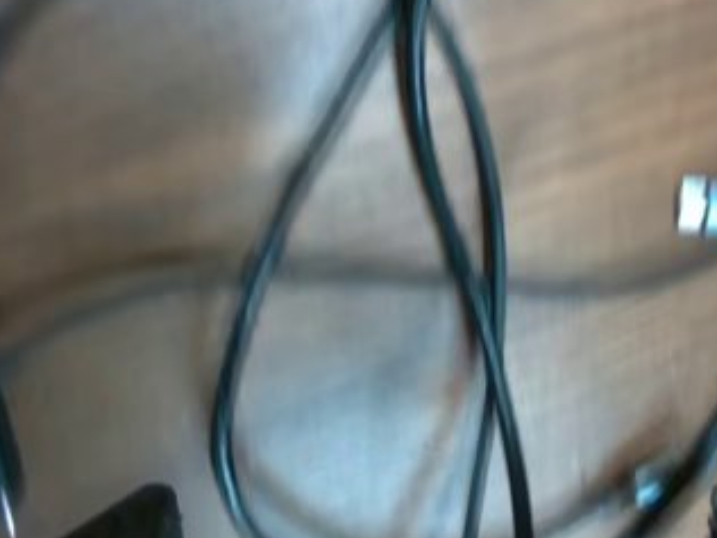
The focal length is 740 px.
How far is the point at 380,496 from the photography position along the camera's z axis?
0.696 feet

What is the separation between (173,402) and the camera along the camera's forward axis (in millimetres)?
193

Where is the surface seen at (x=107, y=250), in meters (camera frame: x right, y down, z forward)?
(-0.057, -0.004, 0.180)

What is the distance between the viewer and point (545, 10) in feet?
0.600

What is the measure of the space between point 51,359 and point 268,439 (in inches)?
2.22

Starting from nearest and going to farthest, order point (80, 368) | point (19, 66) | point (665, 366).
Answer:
1. point (19, 66)
2. point (80, 368)
3. point (665, 366)

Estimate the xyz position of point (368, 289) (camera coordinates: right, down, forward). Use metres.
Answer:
(0.003, 0.005, 0.194)

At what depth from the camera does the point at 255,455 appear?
7.91 inches

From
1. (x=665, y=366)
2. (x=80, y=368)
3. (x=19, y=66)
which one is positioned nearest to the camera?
(x=19, y=66)

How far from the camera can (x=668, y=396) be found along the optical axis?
0.732ft

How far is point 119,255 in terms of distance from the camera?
0.180 metres

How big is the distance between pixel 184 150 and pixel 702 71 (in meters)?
0.139

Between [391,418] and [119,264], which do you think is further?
[391,418]

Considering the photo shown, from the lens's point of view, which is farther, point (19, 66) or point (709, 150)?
point (709, 150)

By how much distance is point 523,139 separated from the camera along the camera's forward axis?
19.1 centimetres

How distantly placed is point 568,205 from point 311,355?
0.264 ft

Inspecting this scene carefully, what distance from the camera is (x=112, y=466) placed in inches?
7.65

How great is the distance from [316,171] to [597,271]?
85mm

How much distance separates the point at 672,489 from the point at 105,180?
0.195 metres

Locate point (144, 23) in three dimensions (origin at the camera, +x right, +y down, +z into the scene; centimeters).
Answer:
(-4.6, -5.3, 16.8)

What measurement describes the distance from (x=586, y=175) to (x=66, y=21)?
5.15 inches

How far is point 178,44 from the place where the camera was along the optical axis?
0.558 ft

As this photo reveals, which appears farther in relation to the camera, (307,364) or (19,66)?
(307,364)
